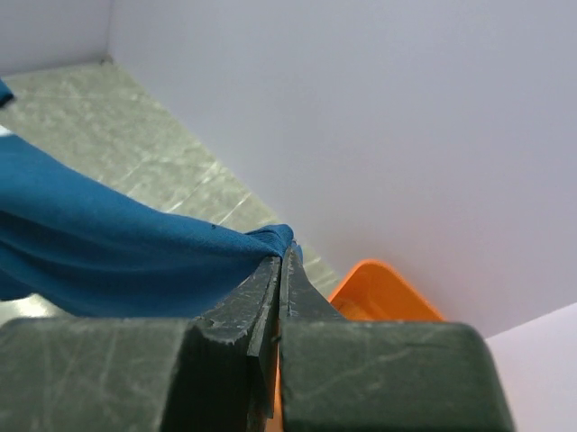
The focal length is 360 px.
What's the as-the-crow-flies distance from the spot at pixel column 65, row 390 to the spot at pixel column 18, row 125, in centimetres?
About 92 centimetres
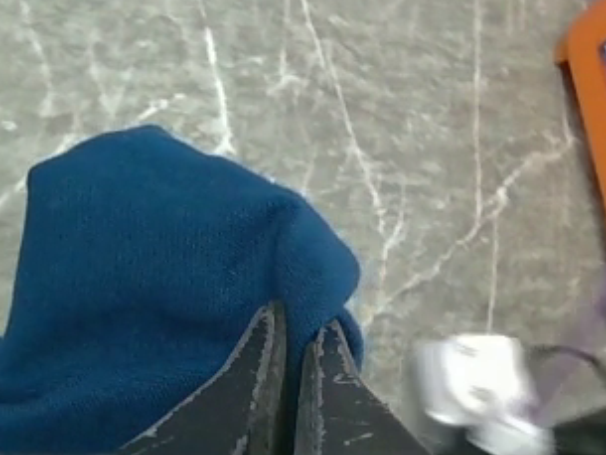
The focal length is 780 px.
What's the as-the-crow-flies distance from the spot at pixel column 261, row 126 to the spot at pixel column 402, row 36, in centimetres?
About 19 centimetres
